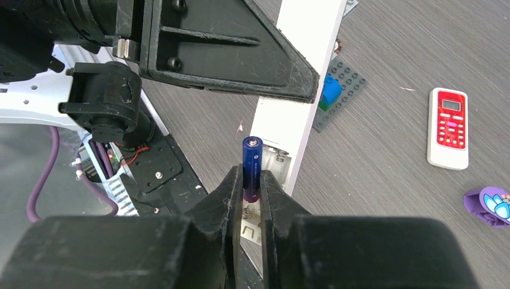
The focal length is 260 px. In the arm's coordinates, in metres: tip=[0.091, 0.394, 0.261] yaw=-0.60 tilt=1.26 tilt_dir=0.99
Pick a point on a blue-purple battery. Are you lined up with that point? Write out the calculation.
Blue-purple battery: pixel (252, 142)
Where the gripper would land if it went straight down: (251, 174)
Error right in the picture ≈ 0.003 m
Error up in the picture ≈ 0.010 m
Picture right, in the arm's axes = (cos(yaw), sin(yaw)) = (cos(-0.60), sin(-0.60)) = (0.825, -0.565)
Picture up, in the arm's axes = (-sin(yaw), cos(yaw)) = (0.565, 0.825)
Move = error right · picture right + error up · picture up = 0.003 · (0.825, -0.565) + 0.010 · (0.565, 0.825) = (0.008, 0.007) m
Goal = tip + move = (0.091, 0.394) + (0.008, 0.007) = (0.099, 0.401) m
Distance to move = √(0.008² + 0.007²) = 0.011 m
Lined up (within 0.02 m)? 0.011 < 0.02, so yes
